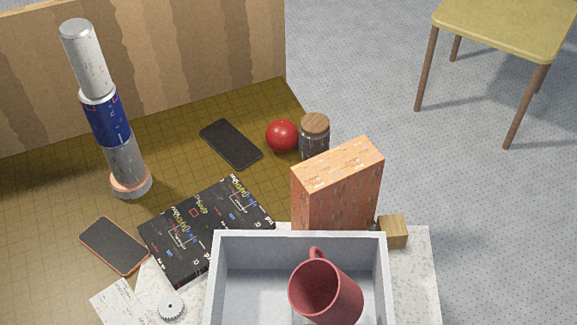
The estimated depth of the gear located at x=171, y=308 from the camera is 98cm.
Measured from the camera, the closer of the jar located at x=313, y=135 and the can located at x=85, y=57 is the can.
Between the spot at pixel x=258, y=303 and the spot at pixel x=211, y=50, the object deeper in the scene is the spot at pixel x=211, y=50.
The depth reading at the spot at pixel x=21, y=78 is 110cm.
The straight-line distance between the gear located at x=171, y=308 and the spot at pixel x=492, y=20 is 150cm.
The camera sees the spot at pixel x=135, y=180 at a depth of 112cm.
